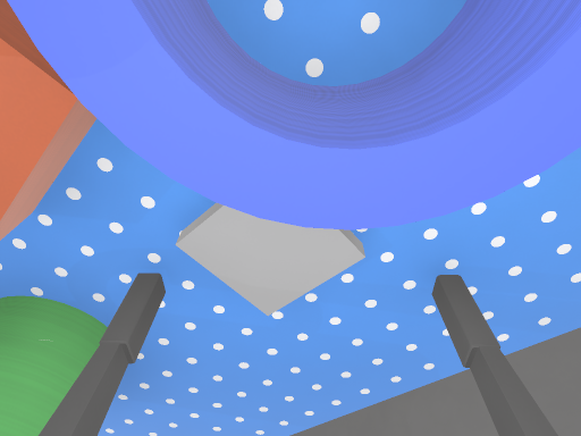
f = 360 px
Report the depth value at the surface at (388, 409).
about 573 millimetres

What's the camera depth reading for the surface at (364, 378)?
about 188 millimetres

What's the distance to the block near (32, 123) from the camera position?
about 85 millimetres

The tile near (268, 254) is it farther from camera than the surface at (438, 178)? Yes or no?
yes

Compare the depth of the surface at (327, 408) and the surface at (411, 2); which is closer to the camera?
the surface at (411, 2)

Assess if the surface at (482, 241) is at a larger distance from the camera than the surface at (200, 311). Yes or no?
no

